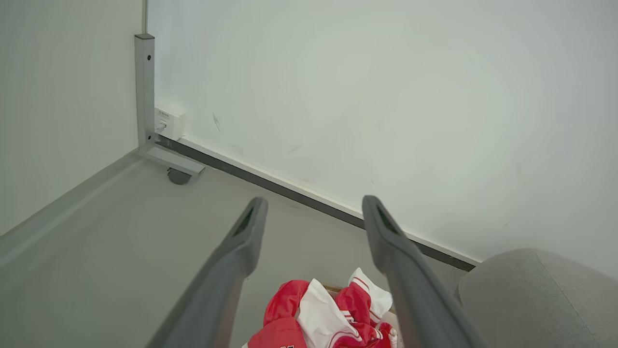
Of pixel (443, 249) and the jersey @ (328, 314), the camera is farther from pixel (443, 249).
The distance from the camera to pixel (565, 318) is 41.2 cm.
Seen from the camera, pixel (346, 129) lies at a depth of 68.9 cm.
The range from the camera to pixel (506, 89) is 56.4 cm.
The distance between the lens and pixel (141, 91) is 56.7 cm.
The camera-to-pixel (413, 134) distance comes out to 66.3 cm.
